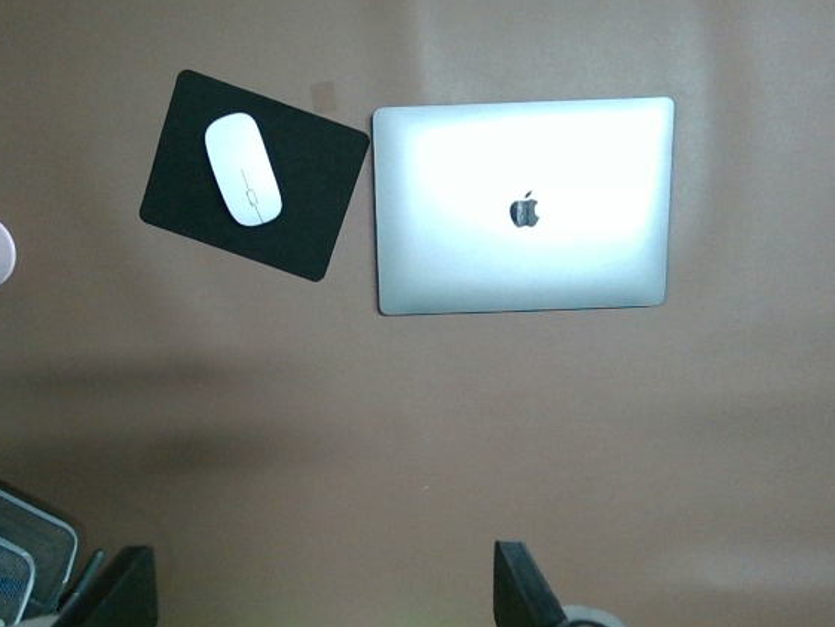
Would turning the camera left reduce the error in centring the white mouse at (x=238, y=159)?
yes
To drag the white mouse away from the centre of the photo, which way should it be pulled, right or left?
left
